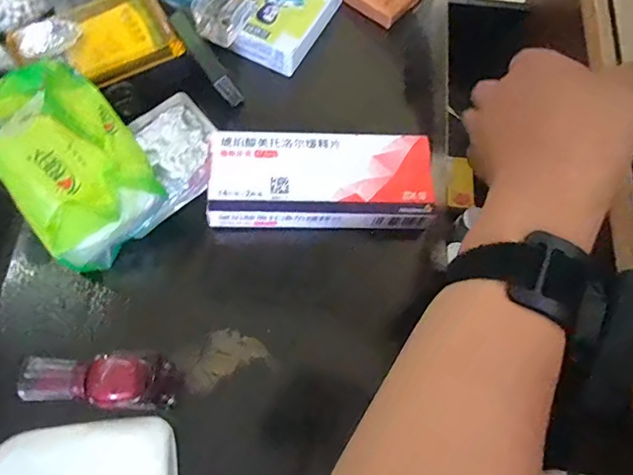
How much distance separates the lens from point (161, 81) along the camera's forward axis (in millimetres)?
311

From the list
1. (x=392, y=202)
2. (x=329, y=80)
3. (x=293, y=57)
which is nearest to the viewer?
(x=392, y=202)

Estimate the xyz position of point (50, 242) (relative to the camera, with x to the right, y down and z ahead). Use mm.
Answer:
(-151, 3, 253)

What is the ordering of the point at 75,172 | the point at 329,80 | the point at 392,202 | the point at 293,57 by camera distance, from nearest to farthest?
the point at 75,172 → the point at 392,202 → the point at 293,57 → the point at 329,80

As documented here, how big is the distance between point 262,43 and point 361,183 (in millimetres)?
125

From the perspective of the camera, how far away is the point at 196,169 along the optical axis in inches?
11.74

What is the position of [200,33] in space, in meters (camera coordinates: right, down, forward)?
(-0.080, -0.141, 0.317)

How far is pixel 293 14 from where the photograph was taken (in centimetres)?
33.1

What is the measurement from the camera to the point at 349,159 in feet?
0.958

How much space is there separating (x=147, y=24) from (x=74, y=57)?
53mm

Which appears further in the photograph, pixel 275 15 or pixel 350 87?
pixel 350 87

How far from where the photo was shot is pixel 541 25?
659mm

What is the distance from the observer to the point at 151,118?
306 mm

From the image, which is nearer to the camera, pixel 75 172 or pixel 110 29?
pixel 75 172

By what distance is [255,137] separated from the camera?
0.290m

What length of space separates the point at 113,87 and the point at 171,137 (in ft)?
0.162

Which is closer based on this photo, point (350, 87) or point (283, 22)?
point (283, 22)

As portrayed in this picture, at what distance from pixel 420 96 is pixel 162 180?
0.951 ft

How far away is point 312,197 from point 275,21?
0.140 meters

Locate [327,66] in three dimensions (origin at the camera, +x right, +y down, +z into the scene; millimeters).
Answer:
(11, -189, 517)

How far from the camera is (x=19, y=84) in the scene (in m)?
0.254

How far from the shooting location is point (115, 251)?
10.97 inches

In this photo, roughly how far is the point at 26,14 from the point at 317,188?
0.239m
